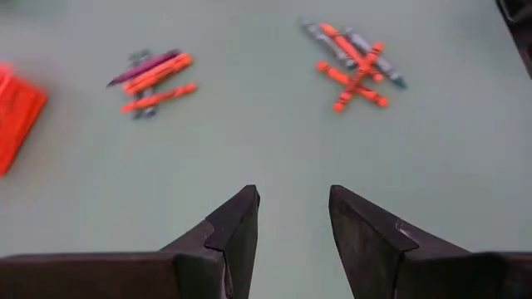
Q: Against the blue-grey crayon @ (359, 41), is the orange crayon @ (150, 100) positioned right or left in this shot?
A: left
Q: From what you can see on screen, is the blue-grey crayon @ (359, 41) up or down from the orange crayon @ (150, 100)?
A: up
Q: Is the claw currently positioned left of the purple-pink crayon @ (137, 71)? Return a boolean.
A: false
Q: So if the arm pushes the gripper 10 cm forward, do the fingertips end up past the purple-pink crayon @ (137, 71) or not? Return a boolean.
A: false
